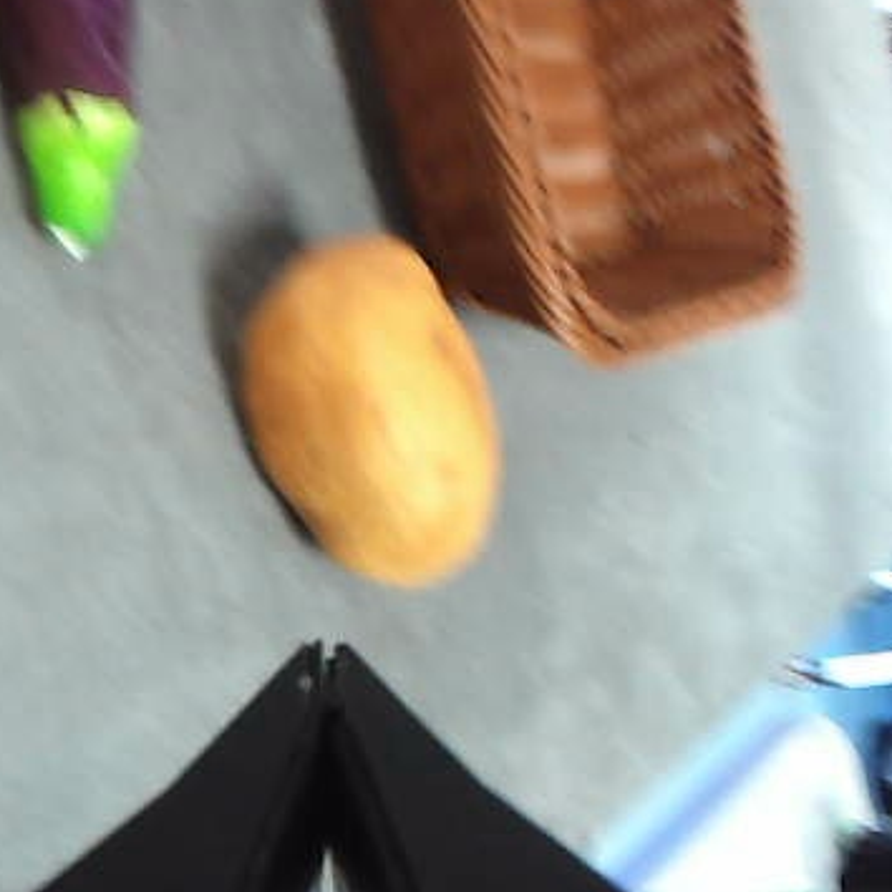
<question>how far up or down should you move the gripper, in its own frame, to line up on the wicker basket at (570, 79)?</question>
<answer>up by 51 millimetres</answer>
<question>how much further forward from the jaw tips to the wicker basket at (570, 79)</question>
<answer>364 millimetres</answer>
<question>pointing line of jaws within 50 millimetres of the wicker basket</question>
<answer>nope</answer>
